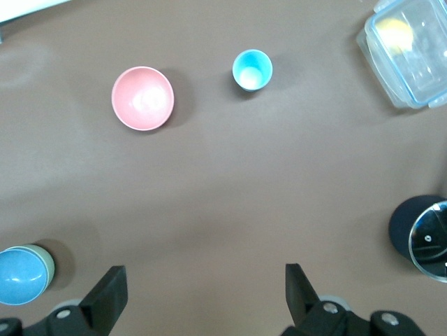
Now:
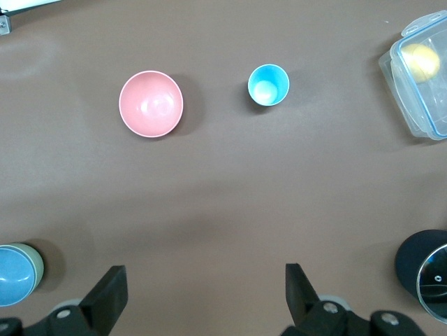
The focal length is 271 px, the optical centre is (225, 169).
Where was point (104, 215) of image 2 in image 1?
[107, 210]
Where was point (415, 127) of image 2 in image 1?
[395, 98]
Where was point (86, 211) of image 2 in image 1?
[90, 207]
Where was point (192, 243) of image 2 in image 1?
[194, 229]
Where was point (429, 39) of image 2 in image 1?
[401, 13]
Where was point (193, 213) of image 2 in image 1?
[192, 200]
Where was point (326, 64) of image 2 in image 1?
[306, 46]
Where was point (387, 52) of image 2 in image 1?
[363, 29]
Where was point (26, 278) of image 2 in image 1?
[39, 277]
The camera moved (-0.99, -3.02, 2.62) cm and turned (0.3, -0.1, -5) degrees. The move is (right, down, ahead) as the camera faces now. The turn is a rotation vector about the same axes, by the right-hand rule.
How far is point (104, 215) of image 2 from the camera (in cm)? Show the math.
Same point in image 1: (107, 210)
Lens distortion: small
With the camera's turn undone = (107, 210) rotated by (-0.3, 0.1, 5) degrees = (104, 201)
Disparity in y = 201 - 215 = -14 px
Pixels from centre = 201 - 169 = 32 px
Depth = (focal length × move down - pixels from centre × move ahead) / disparity = (271 × (-3.02) - 32 × 2.62) / (-14) = (-818.42 - 83.84) / (-14) = -902.26 / (-14) = 64.4 cm
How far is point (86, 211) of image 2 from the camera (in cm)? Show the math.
Same point in image 1: (90, 207)
Lens distortion: small
With the camera's turn undone = (90, 207) rotated by (-0.3, 0.1, 5) degrees = (88, 197)
Disparity in y = 197 - 211 = -14 px
Pixels from centre = 197 - 169 = 28 px
Depth = (focal length × move down - pixels from centre × move ahead) / disparity = (271 × (-3.02) - 28 × 2.62) / (-14) = (-818.42 - 73.36) / (-14) = -891.78 / (-14) = 63.7 cm
